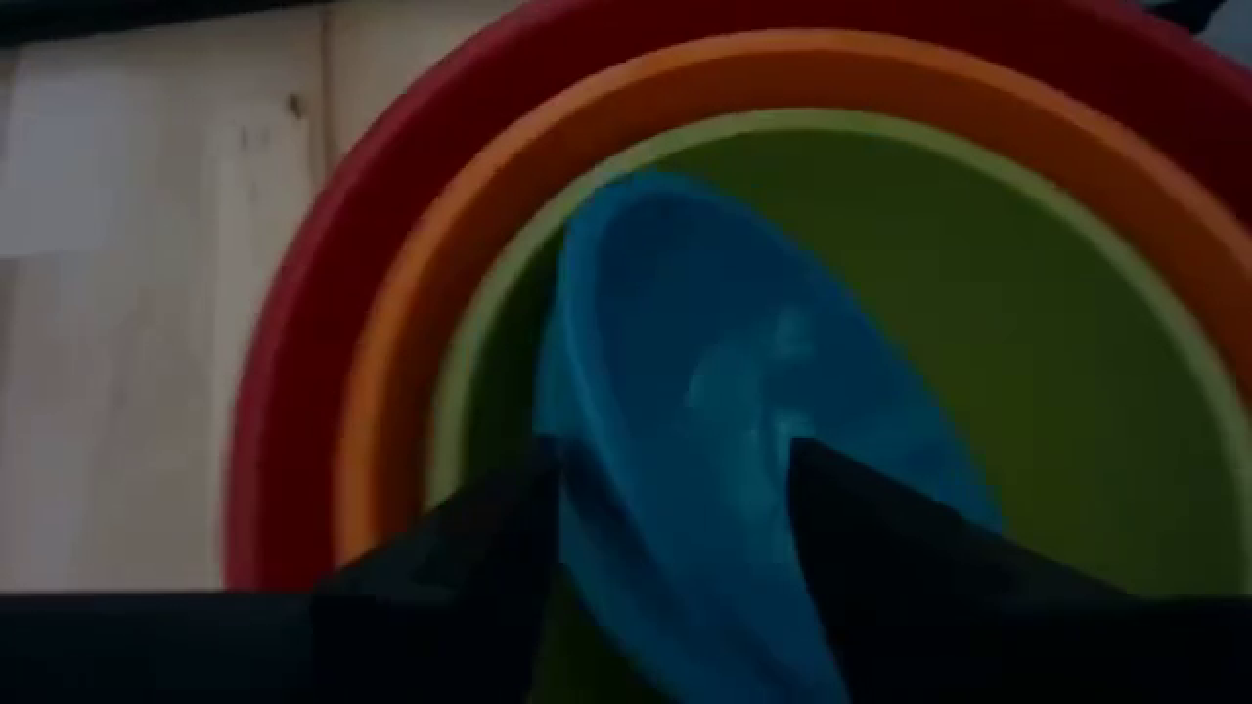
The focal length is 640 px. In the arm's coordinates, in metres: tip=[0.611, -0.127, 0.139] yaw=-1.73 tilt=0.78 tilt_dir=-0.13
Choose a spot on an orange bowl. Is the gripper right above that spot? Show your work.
Orange bowl: at (392, 392)
Spot straight below the gripper: (673, 560)
Gap right in the image ≈ -0.062 m
Gap up in the image ≈ 0.022 m
Image right, in the arm's axes = (cos(yaw), sin(yaw)) = (cos(-1.73), sin(-1.73)) = (-0.159, -0.987)
Image up, in the arm's axes = (-sin(yaw), cos(yaw)) = (0.987, -0.159)
Move = gap right * image right + gap up * image up = -0.062 * (-0.159, -0.987) + 0.022 * (0.987, -0.159) = (0.032, 0.058) m
New position = tip + move = (0.611, -0.127) + (0.032, 0.058) = (0.643, -0.069) m
Distance to move = sqrt(0.032^2 + 0.058^2) = 0.066 m
Lined up (within 0.02 m)? 0.066 >= 0.02, so no
